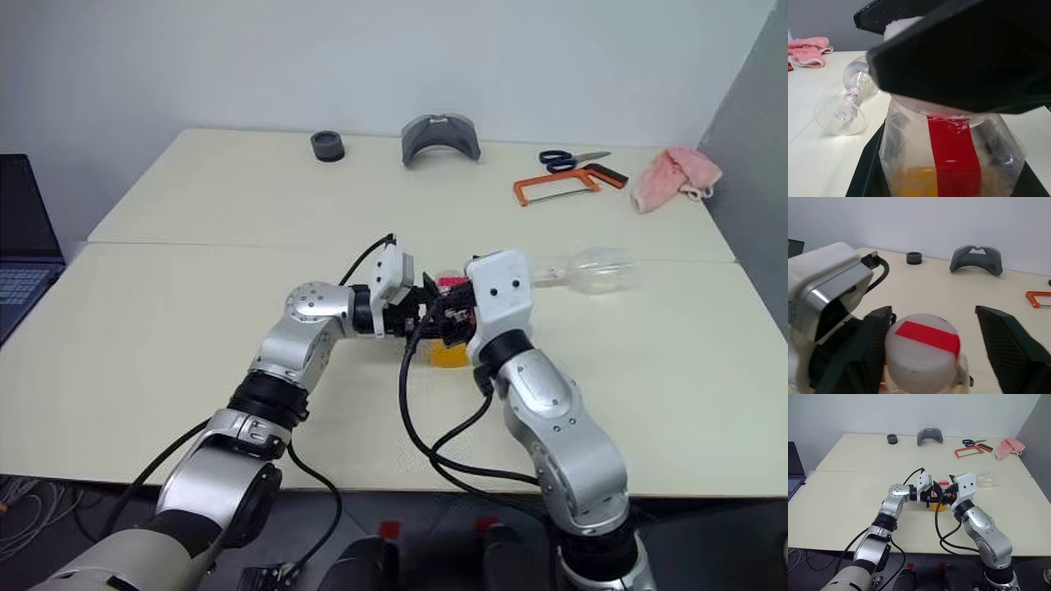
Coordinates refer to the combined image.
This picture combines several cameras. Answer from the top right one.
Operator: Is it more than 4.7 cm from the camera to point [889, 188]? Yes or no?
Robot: Yes
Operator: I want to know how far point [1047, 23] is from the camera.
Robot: 4.6 cm
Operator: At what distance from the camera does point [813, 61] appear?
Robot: 50.4 cm
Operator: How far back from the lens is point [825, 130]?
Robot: 27.1 cm
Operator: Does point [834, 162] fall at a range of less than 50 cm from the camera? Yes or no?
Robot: Yes
